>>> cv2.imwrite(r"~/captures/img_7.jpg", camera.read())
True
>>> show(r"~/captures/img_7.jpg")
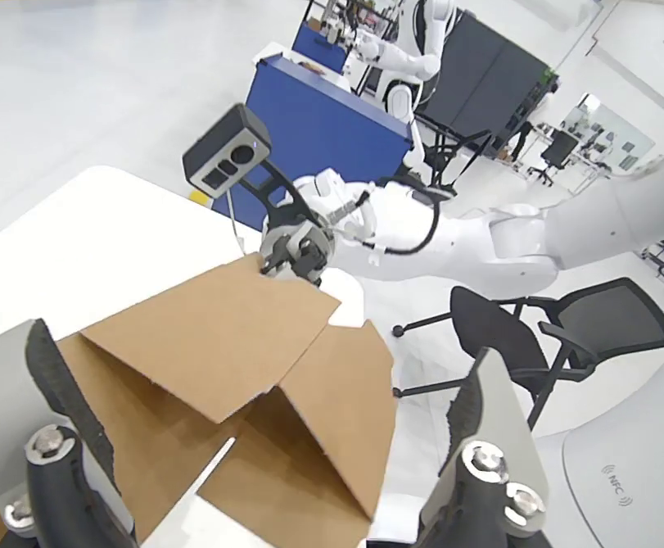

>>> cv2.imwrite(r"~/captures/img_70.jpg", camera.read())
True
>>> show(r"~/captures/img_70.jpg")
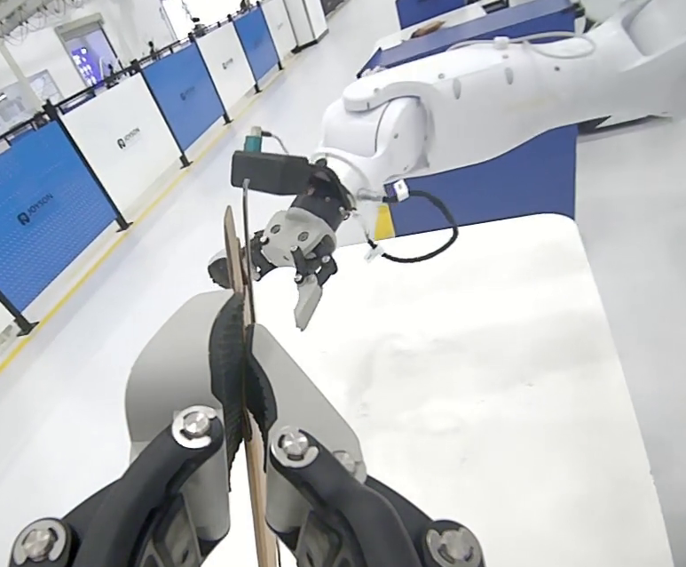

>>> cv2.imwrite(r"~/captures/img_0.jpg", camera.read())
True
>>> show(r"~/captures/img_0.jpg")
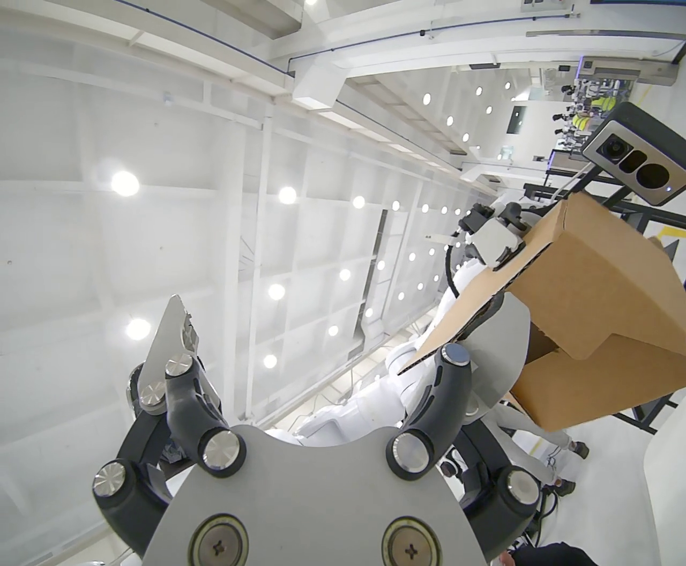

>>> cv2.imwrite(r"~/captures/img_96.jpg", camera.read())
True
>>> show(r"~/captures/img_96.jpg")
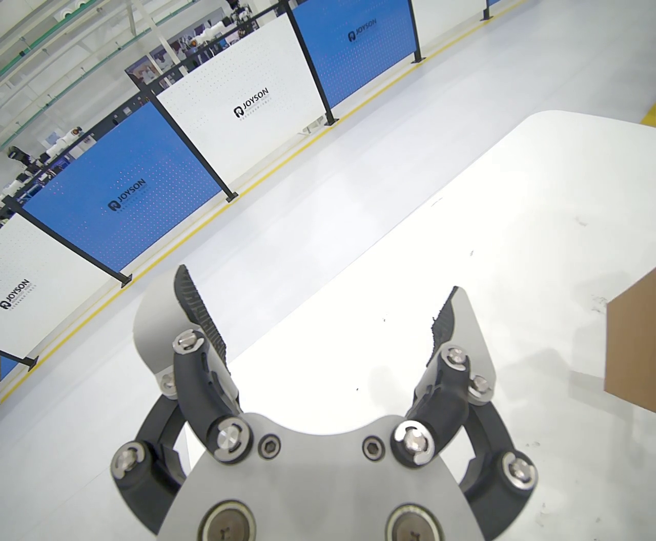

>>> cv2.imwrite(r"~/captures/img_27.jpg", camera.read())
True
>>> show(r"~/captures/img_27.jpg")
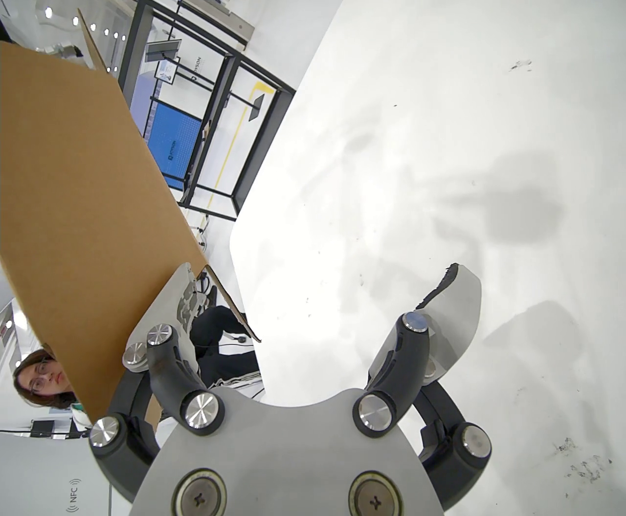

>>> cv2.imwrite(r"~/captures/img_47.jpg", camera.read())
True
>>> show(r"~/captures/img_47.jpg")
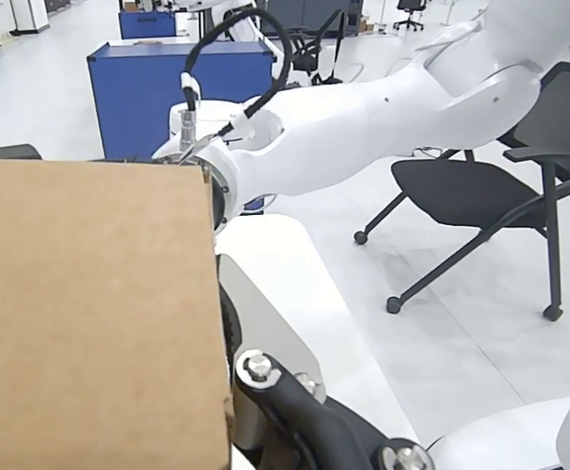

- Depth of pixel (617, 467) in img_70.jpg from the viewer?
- 0.4 meters or so.
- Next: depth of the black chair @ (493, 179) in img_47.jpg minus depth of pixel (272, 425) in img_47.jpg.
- Looks like 1.5 meters.
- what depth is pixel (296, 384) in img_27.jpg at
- Somewhere near 0.3 meters.
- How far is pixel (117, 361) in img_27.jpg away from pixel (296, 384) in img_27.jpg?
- I'd say 0.3 meters.
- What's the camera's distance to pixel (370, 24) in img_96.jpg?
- Its depth is about 2.5 meters.
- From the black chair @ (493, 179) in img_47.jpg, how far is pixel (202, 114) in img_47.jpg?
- Straight line: 1.5 meters.
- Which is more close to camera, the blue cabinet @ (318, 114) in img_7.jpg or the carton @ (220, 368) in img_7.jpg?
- Should be the carton.
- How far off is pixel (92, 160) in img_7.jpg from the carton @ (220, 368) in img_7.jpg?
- Just about 2.2 meters.
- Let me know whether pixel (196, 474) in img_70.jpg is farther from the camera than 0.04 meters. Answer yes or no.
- yes
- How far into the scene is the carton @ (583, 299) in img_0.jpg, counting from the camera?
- About 0.1 meters from the camera.
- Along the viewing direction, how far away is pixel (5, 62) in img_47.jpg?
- Looks like 4.6 meters.
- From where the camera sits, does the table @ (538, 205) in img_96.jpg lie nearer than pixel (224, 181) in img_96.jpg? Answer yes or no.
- yes
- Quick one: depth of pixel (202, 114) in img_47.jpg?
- Maybe 0.3 meters.
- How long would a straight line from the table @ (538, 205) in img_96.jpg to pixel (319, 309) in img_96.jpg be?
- About 0.4 meters, straight-line.
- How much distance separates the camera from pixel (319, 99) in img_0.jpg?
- I'd estimate 3.0 meters.
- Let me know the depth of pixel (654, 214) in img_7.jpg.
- The depth is 0.5 meters.
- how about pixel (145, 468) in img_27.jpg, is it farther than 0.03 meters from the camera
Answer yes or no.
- yes
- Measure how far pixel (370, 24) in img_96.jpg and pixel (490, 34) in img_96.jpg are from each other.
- Straight line: 1.4 meters.
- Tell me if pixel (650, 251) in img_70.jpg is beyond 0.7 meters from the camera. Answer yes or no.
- yes
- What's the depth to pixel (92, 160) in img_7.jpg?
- Pixel (92, 160) in img_7.jpg sits about 2.0 meters away.
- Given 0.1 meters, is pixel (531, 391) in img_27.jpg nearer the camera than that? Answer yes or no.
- no
